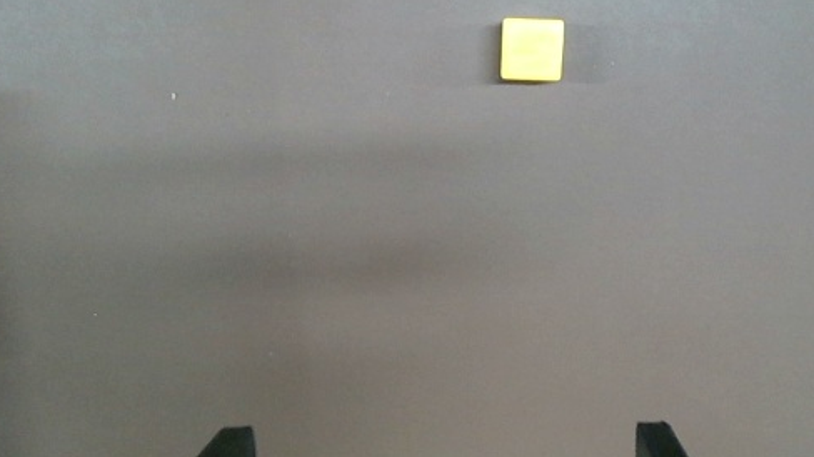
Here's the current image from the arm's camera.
Project the fingertip-to-yellow block vector onto the approach axis: how long is it? Reply in plain English.
=> Approx. 39.4 centimetres.
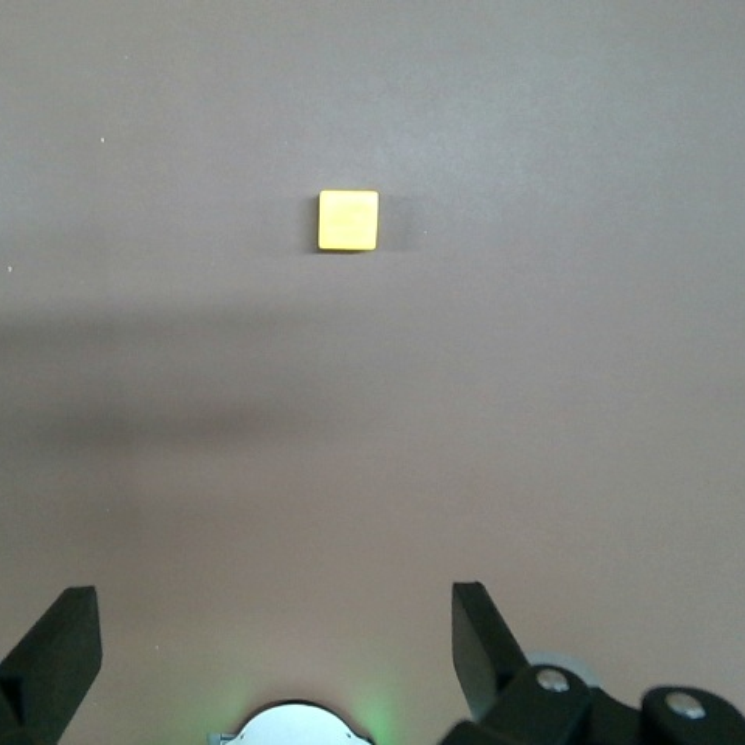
Project the fingertip-to-yellow block vector onto the approach axis: how long is it? Reply in plain English.
=> Approx. 38.3 centimetres.
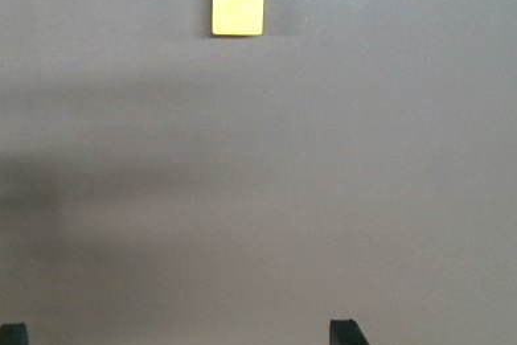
Project the fingertip-to-yellow block vector onto the approach axis: how long is it? Reply in plain English.
=> Approx. 36.7 centimetres.
